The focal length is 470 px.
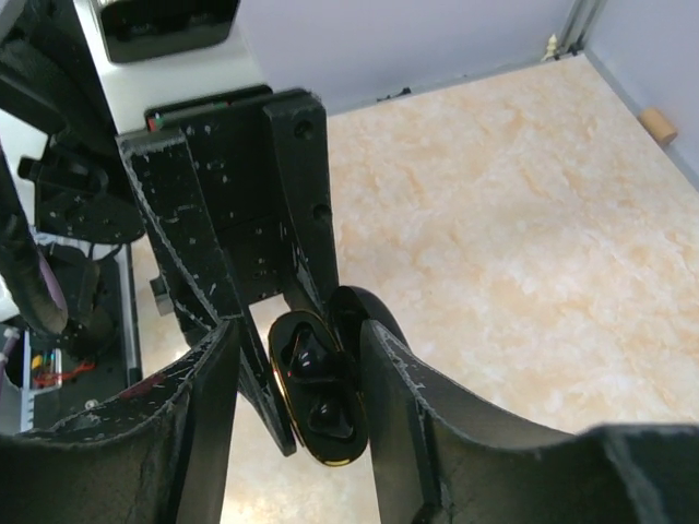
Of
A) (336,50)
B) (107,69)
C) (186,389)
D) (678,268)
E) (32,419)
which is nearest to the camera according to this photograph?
(186,389)

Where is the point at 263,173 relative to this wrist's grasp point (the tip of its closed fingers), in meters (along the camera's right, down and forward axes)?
(-0.019, -0.057, 0.038)

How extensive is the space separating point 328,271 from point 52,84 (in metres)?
0.15

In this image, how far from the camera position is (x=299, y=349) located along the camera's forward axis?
0.17 meters

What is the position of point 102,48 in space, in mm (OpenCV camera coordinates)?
(-84, -73, 154)

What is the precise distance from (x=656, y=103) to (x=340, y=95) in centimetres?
44.7

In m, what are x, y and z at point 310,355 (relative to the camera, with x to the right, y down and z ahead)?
(-0.014, 0.033, 0.165)

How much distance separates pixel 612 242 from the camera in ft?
1.91

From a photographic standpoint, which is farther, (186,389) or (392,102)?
(392,102)

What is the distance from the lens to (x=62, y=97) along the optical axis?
0.670 ft

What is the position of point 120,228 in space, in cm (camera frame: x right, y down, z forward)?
(-14.2, -2.1, 28.2)

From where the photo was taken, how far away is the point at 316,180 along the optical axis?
0.18m

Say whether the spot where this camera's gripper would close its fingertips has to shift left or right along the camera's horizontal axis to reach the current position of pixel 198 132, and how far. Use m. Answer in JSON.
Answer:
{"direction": "left", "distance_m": 0.039}

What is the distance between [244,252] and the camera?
20.6 centimetres

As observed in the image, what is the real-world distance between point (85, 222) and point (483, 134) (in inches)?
21.38

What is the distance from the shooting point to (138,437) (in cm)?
6.1

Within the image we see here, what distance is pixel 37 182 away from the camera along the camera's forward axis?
247mm

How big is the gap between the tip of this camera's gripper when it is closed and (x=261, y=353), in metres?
0.03

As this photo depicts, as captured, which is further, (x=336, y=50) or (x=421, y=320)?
(x=336, y=50)

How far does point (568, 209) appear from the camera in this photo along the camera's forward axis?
0.61 metres

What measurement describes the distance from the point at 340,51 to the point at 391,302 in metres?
0.38

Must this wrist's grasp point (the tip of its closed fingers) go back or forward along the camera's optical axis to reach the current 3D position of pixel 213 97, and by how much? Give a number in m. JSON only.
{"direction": "forward", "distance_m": 0.024}

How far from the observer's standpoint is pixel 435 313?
1.772ft

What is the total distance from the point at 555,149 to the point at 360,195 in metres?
0.27

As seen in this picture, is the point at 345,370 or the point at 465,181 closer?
the point at 345,370

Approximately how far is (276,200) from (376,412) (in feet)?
0.32

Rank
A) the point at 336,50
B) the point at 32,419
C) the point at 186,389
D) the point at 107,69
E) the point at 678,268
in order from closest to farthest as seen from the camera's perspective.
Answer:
the point at 186,389 < the point at 107,69 < the point at 32,419 < the point at 678,268 < the point at 336,50
